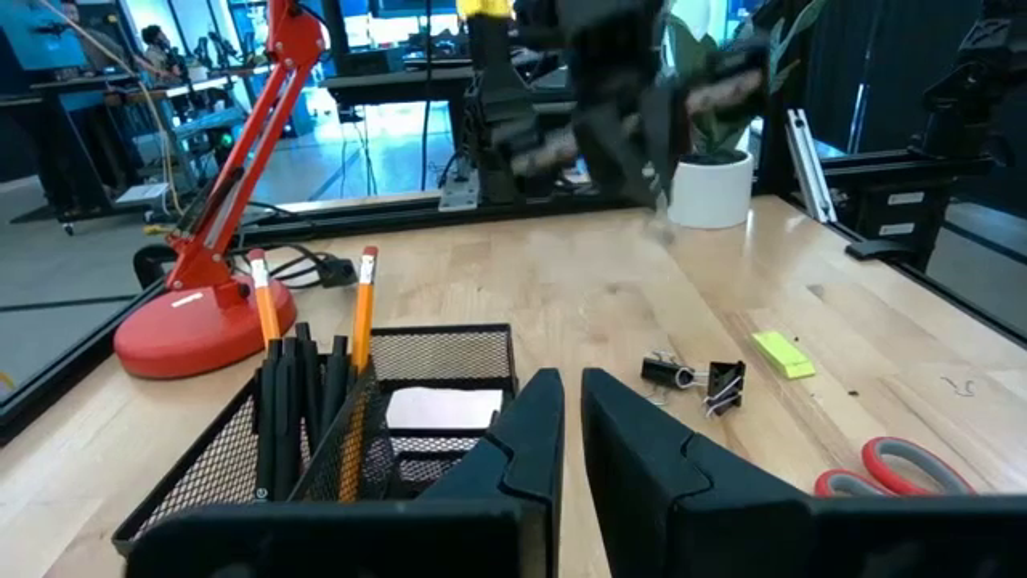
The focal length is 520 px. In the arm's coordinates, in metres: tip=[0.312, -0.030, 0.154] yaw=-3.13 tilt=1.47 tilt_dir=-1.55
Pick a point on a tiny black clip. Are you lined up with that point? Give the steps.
Tiny black clip: at (726, 384)
Going straight down, the gripper lands: below the image
Gap right in the image ≈ 0.108 m
Gap up in the image ≈ 0.173 m
Image right, in the arm's axes = (cos(yaw), sin(yaw)) = (cos(-3.13), sin(-3.13)) = (-1.000, -0.012)
Image up, in the arm's axes = (-sin(yaw), cos(yaw)) = (0.012, -1.000)
Move = gap right · image right + gap up · image up = 0.108 · (-1.000, -0.012) + 0.173 · (0.012, -1.000) = (-0.106, -0.174) m
Goal = tip + move = (0.312, -0.030) + (-0.106, -0.174) = (0.206, -0.204) m
Distance to move = √((-0.106)² + (-0.174)²) = 0.204 m
Lined up (within 0.02 m)? 0.204 ≥ 0.02, so no
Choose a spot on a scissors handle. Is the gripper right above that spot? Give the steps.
Scissors handle: at (883, 447)
Going straight down, the gripper lands: below the image
Gap right in the image ≈ 0.178 m
Gap up in the image ≈ 0.127 m
Image right, in the arm's axes = (cos(yaw), sin(yaw)) = (cos(-3.13), sin(-3.13)) = (-1.000, -0.012)
Image up, in the arm's axes = (-sin(yaw), cos(yaw)) = (0.012, -1.000)
Move = gap right · image right + gap up · image up = 0.178 · (-1.000, -0.012) + 0.127 · (0.012, -1.000) = (-0.176, -0.129) m
Goal = tip + move = (0.312, -0.030) + (-0.176, -0.129) = (0.136, -0.159) m
Distance to move = √((-0.176)² + (-0.129)²) = 0.218 m
Lined up (within 0.02 m)? 0.218 ≥ 0.02, so no
